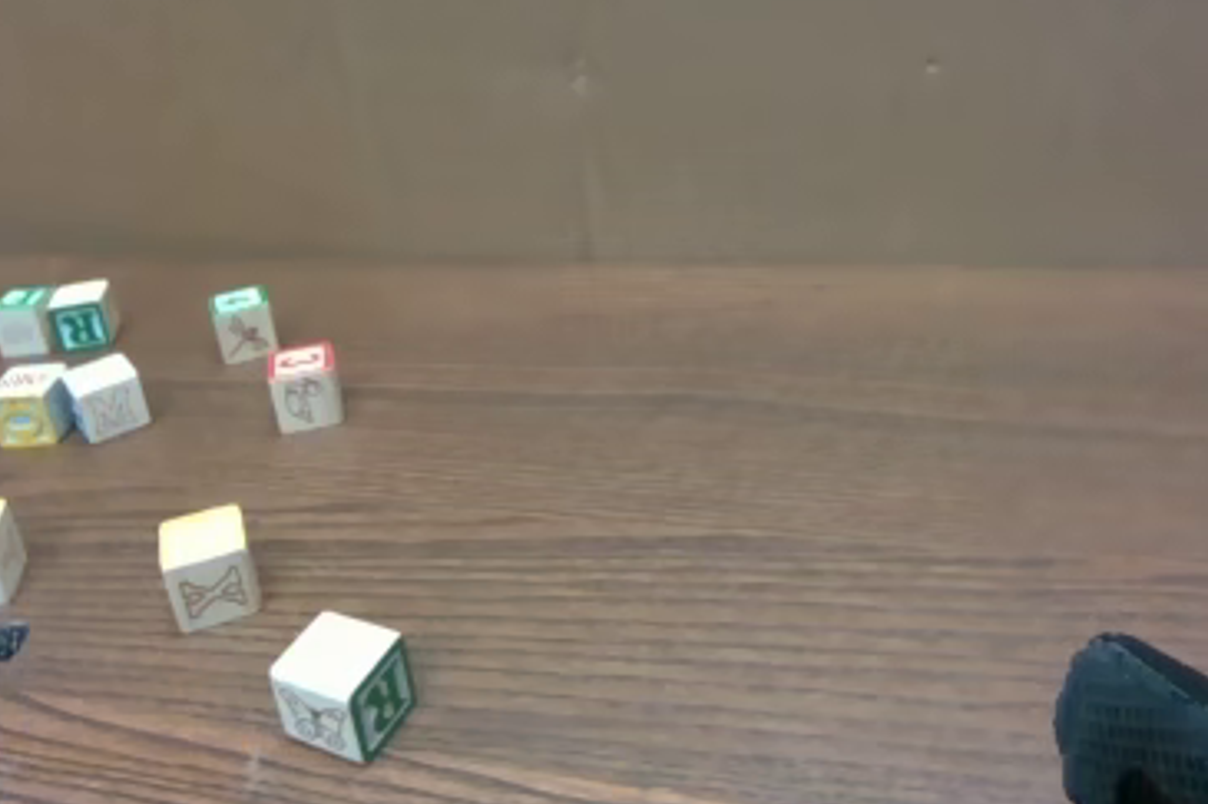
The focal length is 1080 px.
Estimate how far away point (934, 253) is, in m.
0.60
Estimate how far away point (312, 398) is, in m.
0.50
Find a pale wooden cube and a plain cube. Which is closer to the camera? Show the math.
Pale wooden cube: at (342, 673), depth ≈ 31.9 cm
Plain cube: at (210, 577), depth ≈ 38.1 cm
Compare the depths: 31.9 < 38.1
Answer: pale wooden cube
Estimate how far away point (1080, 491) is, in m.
0.41
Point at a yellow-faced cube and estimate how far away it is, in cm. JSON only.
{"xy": [24, 398], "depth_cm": 51.2}
